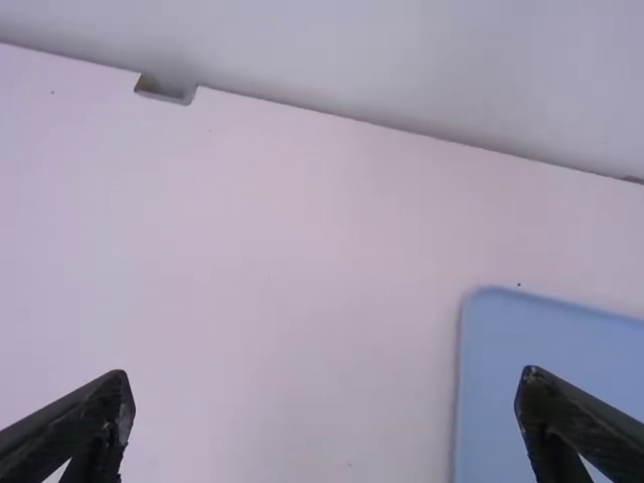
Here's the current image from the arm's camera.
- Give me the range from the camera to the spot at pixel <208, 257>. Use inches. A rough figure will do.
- 15 inches
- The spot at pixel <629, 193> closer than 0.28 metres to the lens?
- No
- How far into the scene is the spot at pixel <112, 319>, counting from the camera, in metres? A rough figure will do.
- 0.34 metres
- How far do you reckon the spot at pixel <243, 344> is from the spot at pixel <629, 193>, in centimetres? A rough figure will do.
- 47 centimetres
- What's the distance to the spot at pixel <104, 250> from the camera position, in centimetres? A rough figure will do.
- 36 centimetres
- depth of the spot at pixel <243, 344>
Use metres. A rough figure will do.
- 0.34 metres
